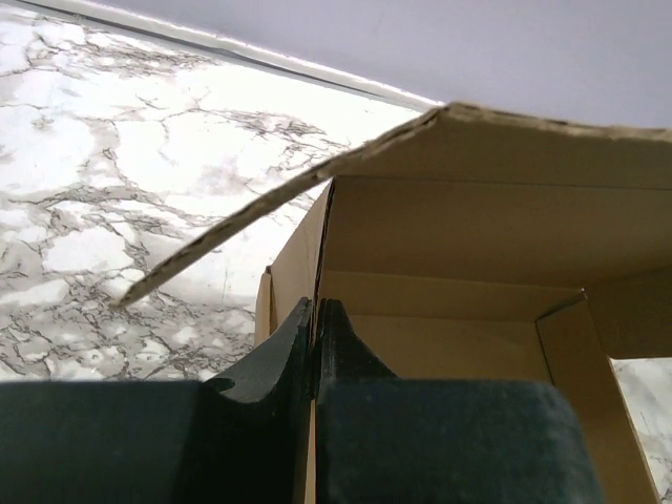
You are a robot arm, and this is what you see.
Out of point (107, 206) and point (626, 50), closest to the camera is point (107, 206).
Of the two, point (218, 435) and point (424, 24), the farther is point (424, 24).
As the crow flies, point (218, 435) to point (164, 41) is 19.5in.
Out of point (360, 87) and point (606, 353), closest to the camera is point (606, 353).
